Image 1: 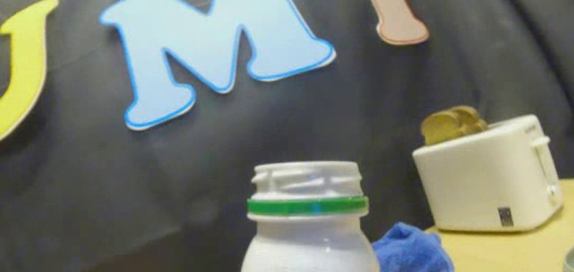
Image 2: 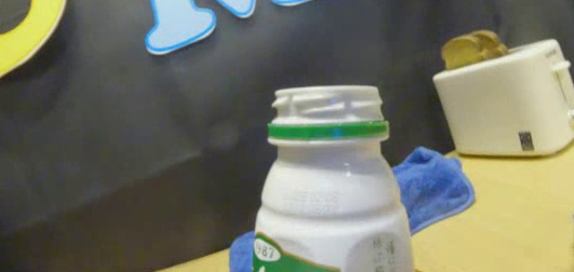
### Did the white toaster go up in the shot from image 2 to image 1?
no

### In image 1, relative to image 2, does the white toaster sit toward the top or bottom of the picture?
bottom

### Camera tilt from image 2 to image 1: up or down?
up

